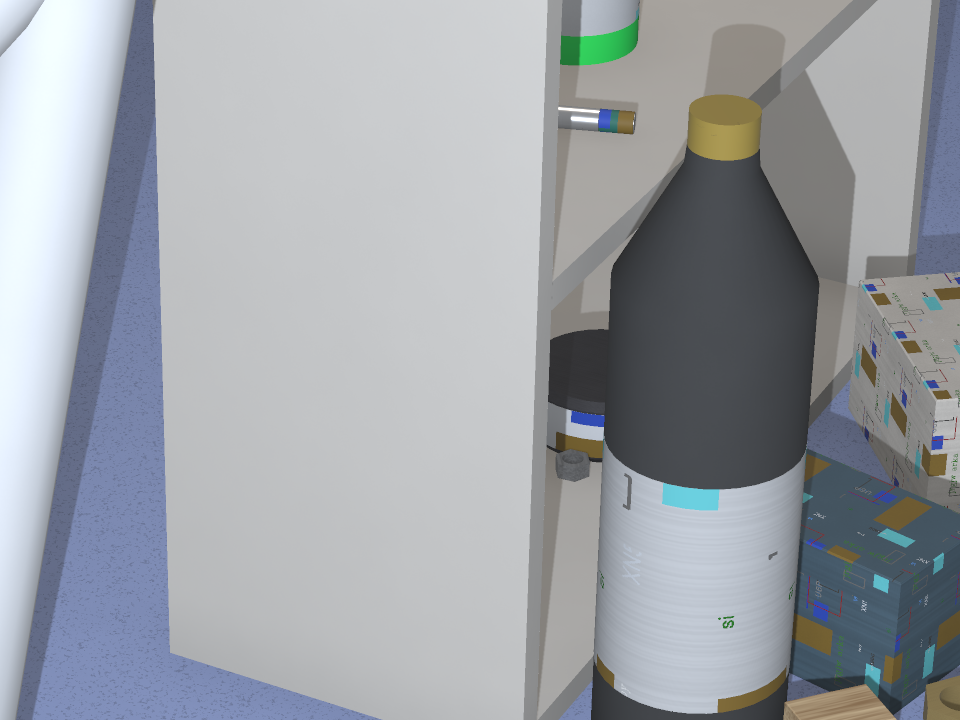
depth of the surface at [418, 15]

About 141 centimeters.

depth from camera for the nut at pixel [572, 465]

About 174 centimeters.

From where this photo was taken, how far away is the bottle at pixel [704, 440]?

About 145 centimeters.

